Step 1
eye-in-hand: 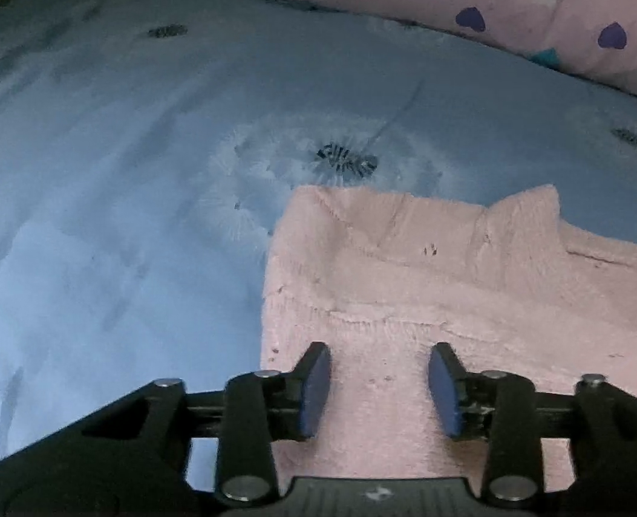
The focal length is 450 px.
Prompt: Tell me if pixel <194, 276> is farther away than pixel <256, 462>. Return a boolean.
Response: True

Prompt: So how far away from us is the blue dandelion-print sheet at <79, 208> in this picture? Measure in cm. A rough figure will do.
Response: The blue dandelion-print sheet at <79, 208> is at a depth of 26 cm.

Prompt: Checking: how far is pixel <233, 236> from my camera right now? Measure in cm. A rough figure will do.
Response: The distance from the camera to pixel <233, 236> is 25 cm.

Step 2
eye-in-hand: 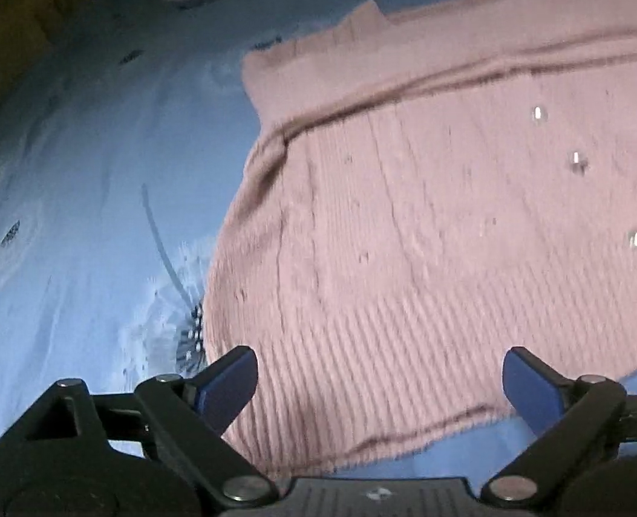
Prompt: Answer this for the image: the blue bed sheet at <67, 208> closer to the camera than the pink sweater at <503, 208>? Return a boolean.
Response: False

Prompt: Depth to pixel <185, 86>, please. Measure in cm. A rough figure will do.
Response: The camera sees pixel <185, 86> at a depth of 53 cm.

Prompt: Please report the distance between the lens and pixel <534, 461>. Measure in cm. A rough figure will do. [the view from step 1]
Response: Pixel <534, 461> appears at a camera distance of 6 cm.

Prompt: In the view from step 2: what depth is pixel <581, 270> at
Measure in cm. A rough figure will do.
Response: The camera is separated from pixel <581, 270> by 19 cm.

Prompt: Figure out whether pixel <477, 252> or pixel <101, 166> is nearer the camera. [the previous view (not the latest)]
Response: Of pixel <101, 166> and pixel <477, 252>, the camera is closer to pixel <477, 252>.

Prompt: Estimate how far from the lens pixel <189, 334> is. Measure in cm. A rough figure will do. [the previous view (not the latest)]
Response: The distance from the camera to pixel <189, 334> comes out to 21 cm.

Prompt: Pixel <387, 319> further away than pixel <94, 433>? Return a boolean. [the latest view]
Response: True

